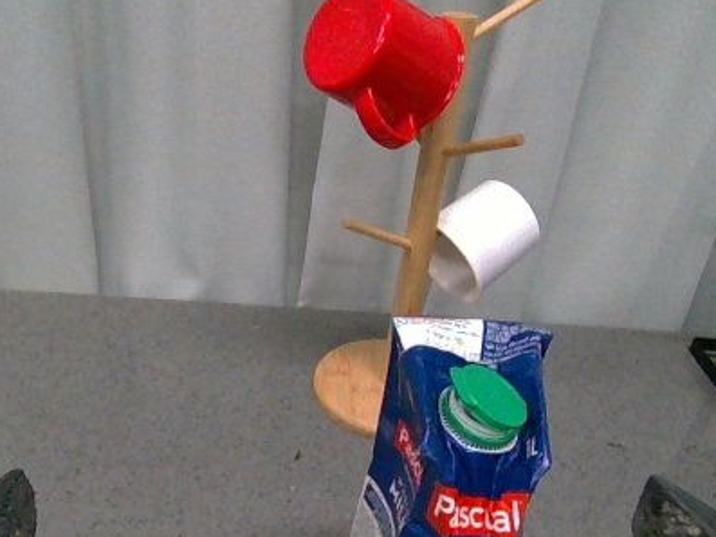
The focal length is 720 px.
How far is the red cup beyond where the jaws currently end, along the gripper axis?
1) 13.6 in 2) 20.3 in
1)
Which direction and how far sideways to align the fingertips with the red cup?
1) left by 2.3 in 2) right by 2.3 in
2)
Which way, up or down in the wrist camera picture, should the jaws move so they point straight at the red cup?
1) down 2) up
2)
